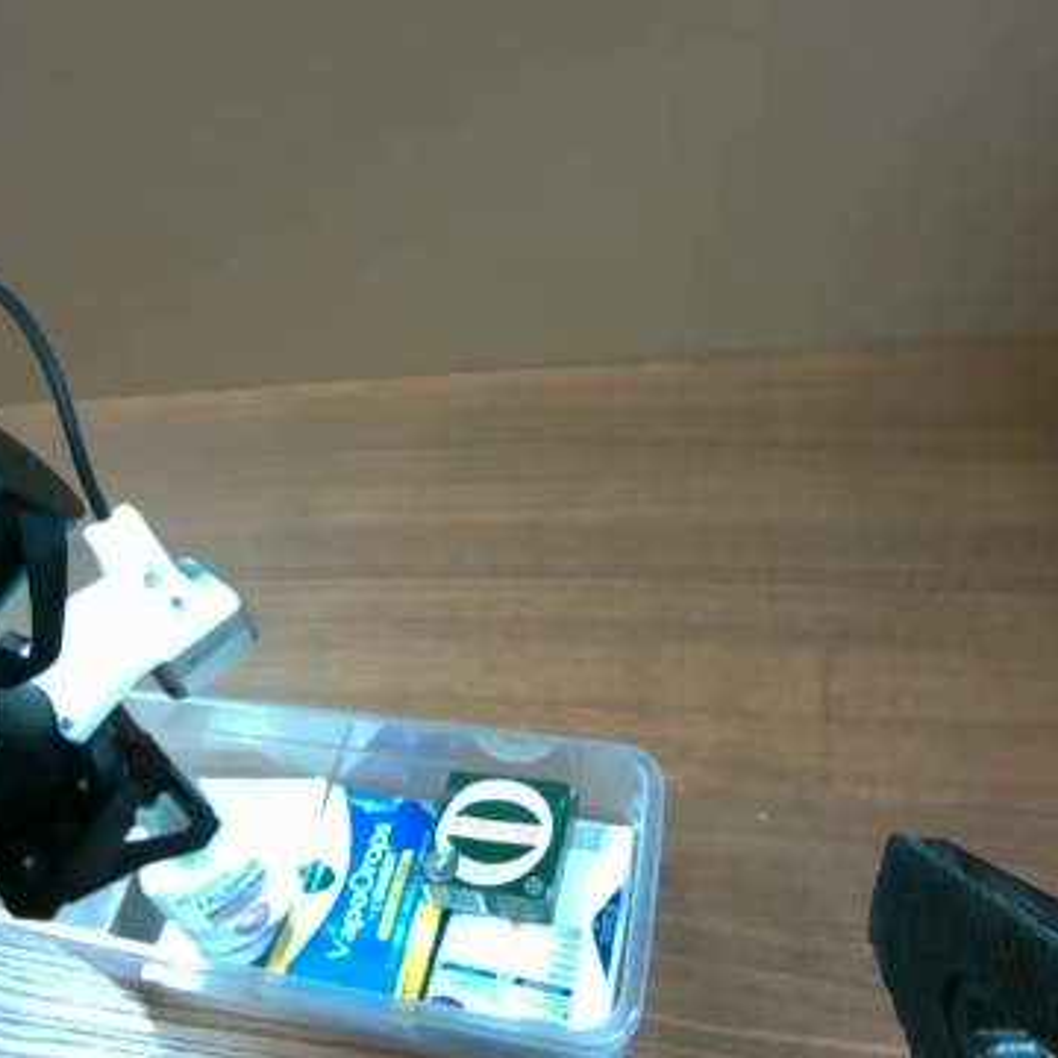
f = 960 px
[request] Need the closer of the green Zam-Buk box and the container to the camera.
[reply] It looks like the green Zam-Buk box is nearer.
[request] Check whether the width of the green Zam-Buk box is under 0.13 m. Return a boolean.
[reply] True
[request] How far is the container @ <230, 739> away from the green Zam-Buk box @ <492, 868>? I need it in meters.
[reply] 0.161 m or so.
